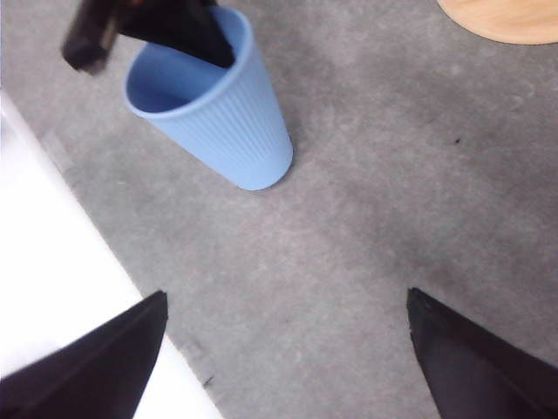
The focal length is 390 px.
<question>camera to the white strip at 52,289 distance pls
I need it in inches.</question>
<answer>13.5 in</answer>
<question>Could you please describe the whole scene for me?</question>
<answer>A light blue, ribbed cup stands on a mottled grey surface, with a dark object reaching over its rim. Part of a round, light wooden item shows at the top right, and a bright white area runs along the lower left. Two dark gripper fingers are visible at the bottom corners.</answer>
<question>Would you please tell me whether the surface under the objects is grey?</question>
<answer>Yes, the surface is a mottled grey.</answer>
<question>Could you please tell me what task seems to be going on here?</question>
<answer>It looks as though something dark is being put into or taken out of the cup, or is resting in it.</answer>
